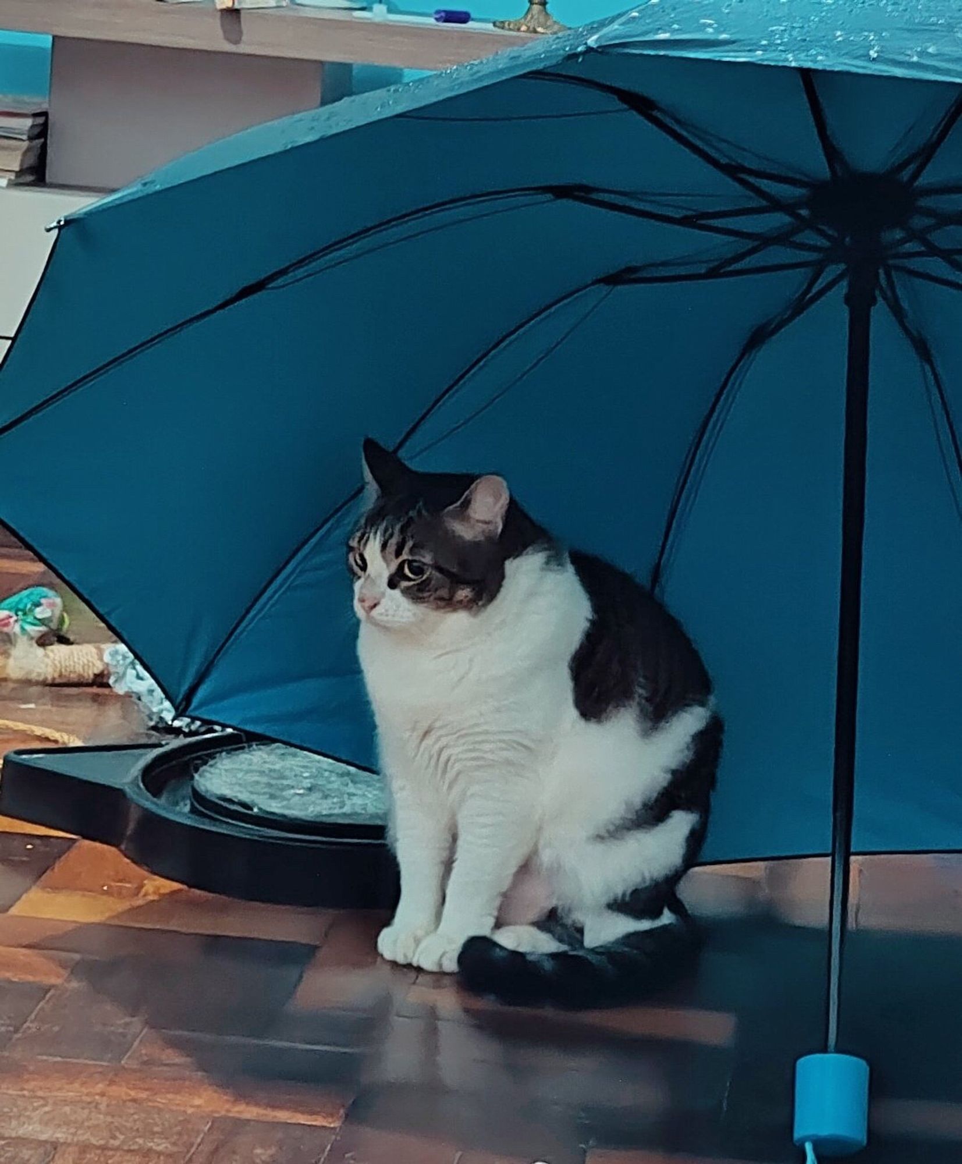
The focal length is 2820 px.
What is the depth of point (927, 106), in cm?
159.2
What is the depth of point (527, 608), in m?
1.94
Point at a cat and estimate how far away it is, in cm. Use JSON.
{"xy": [529, 747], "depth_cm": 193.3}
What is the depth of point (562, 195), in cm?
171.6
